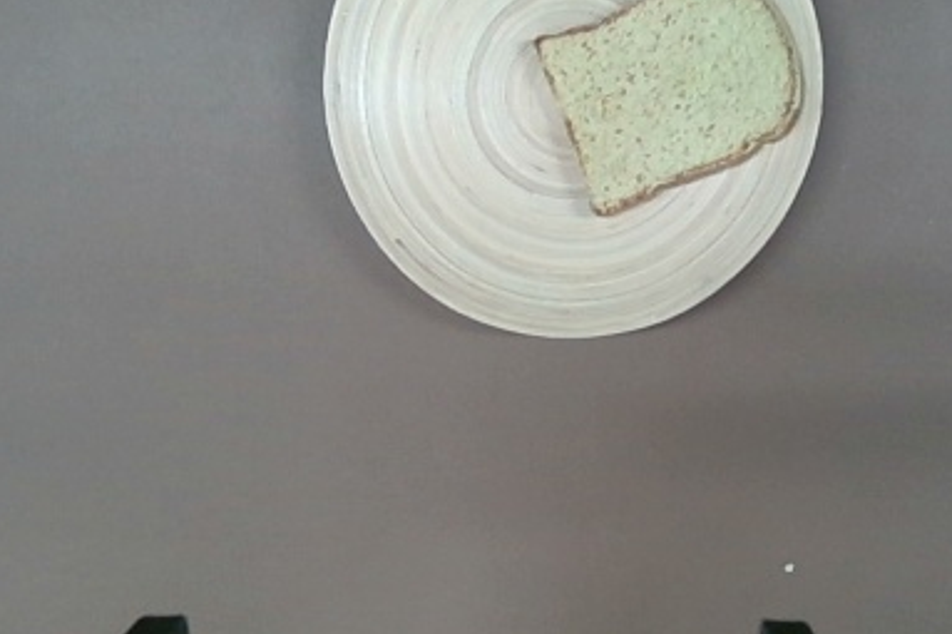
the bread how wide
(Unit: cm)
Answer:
Roughly 14.3 centimeters.
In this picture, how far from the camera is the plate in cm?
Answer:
It's roughly 61.0 centimeters from the lens.
